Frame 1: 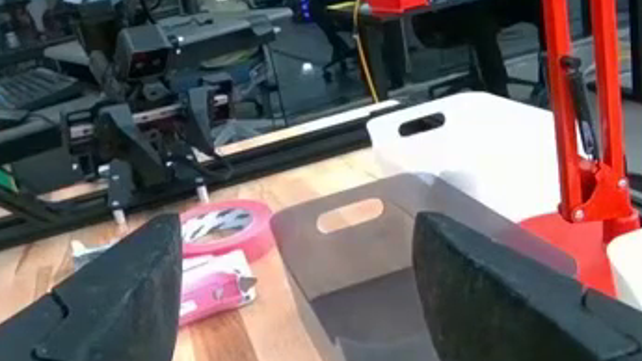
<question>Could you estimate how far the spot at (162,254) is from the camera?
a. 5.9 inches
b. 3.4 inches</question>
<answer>b</answer>
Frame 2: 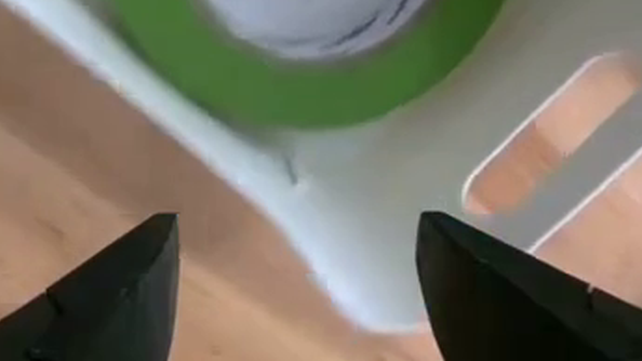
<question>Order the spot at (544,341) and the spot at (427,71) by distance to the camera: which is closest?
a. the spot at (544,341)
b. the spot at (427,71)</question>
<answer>a</answer>
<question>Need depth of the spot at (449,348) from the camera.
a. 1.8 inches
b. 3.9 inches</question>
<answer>b</answer>
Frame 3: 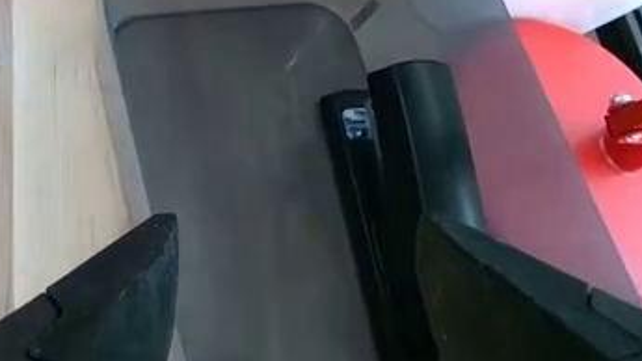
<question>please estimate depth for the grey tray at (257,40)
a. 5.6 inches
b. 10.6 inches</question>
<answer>b</answer>
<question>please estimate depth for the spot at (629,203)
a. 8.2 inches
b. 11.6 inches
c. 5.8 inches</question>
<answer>b</answer>
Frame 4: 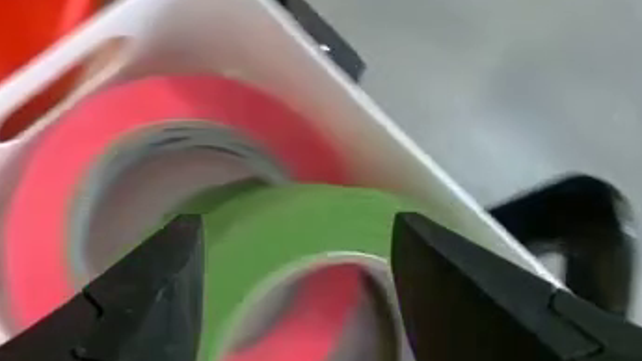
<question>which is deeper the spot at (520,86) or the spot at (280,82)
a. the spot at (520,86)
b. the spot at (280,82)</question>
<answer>a</answer>
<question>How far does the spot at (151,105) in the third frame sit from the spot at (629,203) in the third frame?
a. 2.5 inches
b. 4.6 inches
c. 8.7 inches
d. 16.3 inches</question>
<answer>c</answer>
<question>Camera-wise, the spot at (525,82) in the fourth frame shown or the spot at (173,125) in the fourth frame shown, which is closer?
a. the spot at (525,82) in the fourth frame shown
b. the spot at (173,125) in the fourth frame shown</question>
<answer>b</answer>
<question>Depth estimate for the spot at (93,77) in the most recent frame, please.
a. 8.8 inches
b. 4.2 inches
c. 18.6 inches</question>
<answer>a</answer>
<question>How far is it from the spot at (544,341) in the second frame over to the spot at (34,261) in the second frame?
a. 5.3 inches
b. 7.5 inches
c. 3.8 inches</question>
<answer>b</answer>
